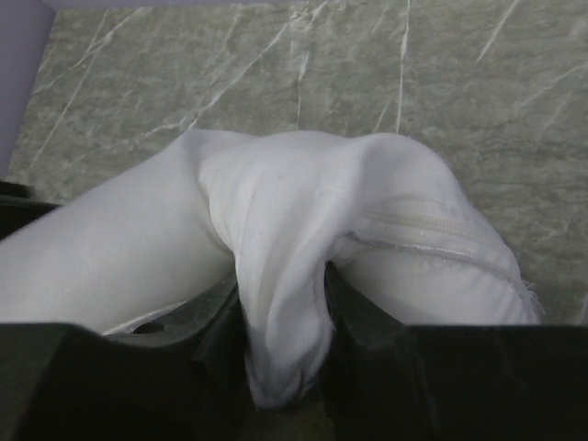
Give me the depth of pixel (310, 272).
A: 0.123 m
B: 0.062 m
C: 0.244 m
A
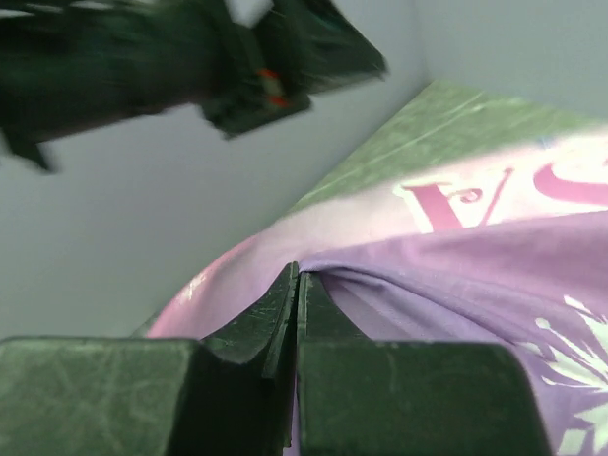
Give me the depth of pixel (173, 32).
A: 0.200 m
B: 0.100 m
A
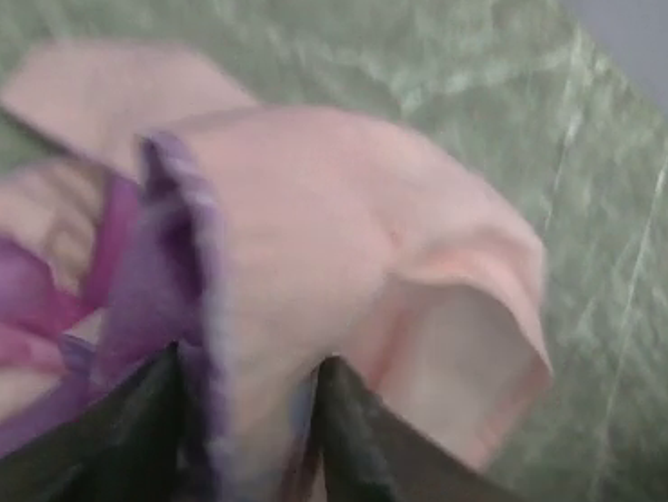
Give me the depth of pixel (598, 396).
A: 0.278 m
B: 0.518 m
B
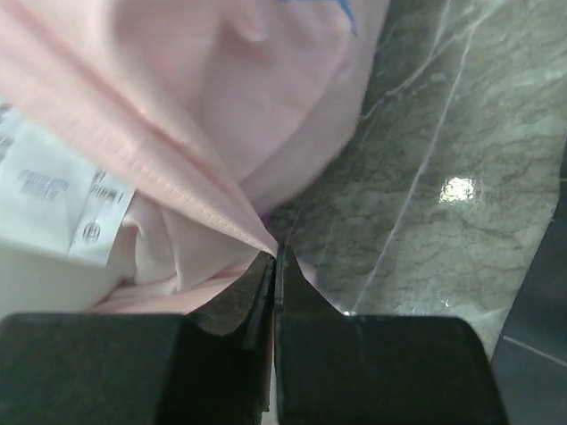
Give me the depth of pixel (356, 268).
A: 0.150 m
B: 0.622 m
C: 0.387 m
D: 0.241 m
D
